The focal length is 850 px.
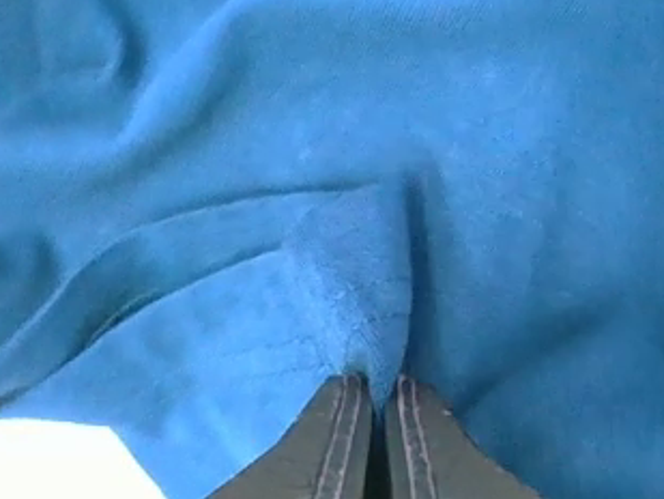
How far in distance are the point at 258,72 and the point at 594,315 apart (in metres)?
0.07

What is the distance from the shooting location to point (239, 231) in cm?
16.7

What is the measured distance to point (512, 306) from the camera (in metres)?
0.14

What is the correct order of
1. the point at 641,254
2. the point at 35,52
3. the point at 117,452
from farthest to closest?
the point at 117,452 > the point at 35,52 > the point at 641,254

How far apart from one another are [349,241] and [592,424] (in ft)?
0.17

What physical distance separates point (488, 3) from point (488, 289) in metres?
0.05

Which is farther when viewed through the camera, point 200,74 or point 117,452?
point 117,452

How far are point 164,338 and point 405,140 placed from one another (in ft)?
0.23

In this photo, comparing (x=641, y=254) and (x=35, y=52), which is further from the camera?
(x=35, y=52)

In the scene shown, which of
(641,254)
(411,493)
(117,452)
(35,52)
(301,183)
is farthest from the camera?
(117,452)

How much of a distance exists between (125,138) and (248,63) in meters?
0.03

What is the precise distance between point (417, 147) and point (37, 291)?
96 millimetres

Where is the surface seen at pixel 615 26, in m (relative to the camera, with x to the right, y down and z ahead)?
(0.043, -0.034, 0.126)

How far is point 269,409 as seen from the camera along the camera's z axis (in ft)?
0.58

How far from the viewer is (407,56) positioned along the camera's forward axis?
143mm

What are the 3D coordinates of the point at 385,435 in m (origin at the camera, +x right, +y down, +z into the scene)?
(0.008, 0.027, 0.122)

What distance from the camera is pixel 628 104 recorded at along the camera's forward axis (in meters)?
0.13

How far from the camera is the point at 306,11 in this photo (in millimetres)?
147

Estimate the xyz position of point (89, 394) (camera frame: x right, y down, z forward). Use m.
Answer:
(-0.054, 0.033, 0.192)

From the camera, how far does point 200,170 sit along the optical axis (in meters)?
0.17

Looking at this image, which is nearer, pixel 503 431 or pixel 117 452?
pixel 503 431

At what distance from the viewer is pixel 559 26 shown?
0.13 meters

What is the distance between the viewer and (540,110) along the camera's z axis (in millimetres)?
133
